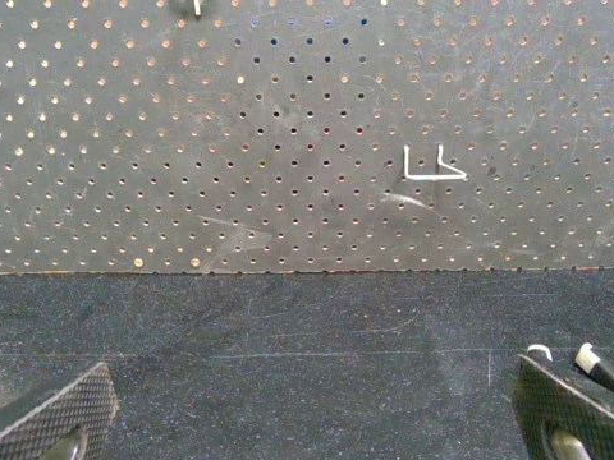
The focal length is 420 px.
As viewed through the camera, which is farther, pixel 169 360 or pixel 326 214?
pixel 326 214

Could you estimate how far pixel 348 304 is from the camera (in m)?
0.350

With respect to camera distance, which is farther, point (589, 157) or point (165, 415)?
point (589, 157)

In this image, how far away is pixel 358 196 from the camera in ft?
1.158

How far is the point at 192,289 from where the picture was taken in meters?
0.367

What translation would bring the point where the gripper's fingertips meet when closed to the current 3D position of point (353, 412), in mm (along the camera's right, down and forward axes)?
(30, 79, 165)

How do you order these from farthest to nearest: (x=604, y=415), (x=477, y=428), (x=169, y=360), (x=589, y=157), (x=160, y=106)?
(x=589, y=157), (x=160, y=106), (x=169, y=360), (x=477, y=428), (x=604, y=415)

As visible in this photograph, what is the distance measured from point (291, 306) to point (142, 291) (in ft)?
0.435

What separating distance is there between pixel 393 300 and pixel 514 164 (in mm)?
151

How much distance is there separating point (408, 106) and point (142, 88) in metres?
0.202

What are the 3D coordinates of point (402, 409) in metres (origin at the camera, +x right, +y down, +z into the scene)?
(0.060, 0.114, 0.262)

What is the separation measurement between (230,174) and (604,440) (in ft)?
1.013

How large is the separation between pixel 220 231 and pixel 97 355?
0.136m

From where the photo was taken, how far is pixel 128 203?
1.157 ft

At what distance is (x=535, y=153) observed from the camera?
33.8cm

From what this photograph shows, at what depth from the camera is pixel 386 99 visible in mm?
316

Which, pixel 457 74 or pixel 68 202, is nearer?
pixel 457 74

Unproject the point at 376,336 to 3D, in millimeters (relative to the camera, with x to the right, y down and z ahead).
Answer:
(53, 82, 317)

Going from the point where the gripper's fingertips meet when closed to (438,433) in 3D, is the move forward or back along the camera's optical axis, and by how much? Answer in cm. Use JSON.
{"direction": "forward", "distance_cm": 15.2}

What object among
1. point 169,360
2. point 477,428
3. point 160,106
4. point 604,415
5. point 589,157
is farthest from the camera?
point 589,157

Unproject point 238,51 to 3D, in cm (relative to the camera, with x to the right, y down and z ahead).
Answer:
(-5.0, -13.0, 30.0)

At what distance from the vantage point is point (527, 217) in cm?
36.4

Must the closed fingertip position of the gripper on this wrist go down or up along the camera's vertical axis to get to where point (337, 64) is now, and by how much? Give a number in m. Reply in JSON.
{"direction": "up", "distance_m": 0.158}

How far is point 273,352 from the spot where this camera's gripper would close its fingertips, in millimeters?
216

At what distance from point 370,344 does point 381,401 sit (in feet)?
0.164

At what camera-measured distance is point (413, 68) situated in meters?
0.307

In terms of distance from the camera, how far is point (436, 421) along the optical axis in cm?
25.5
